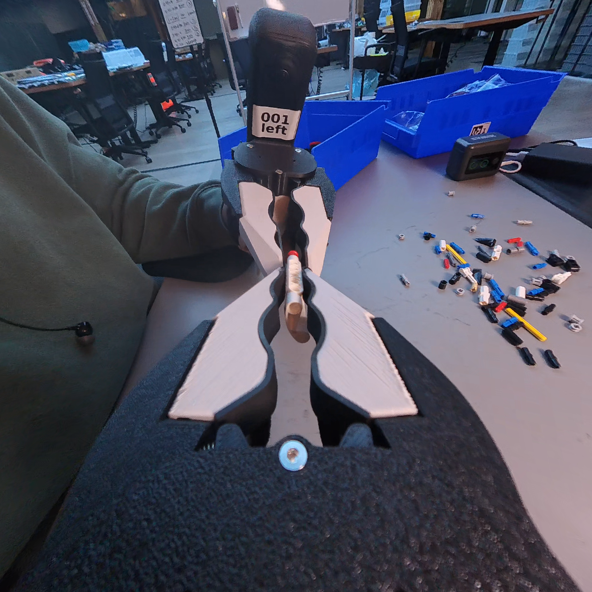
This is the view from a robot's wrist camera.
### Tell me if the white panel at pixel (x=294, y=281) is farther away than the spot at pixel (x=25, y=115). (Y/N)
N

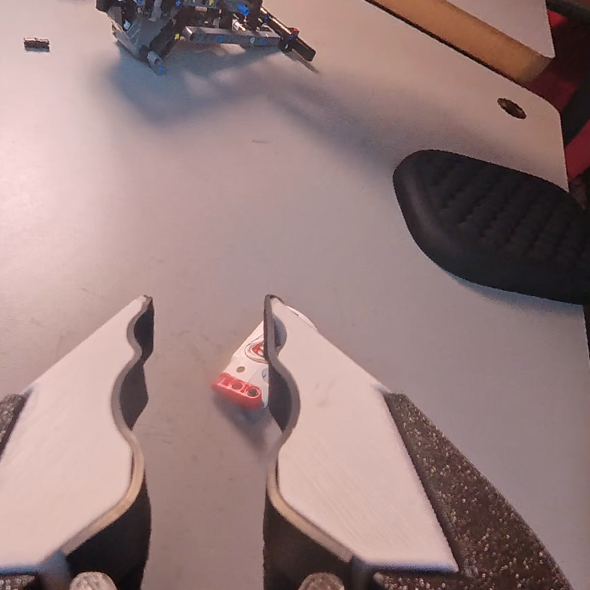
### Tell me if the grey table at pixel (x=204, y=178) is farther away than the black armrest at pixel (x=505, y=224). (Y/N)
N

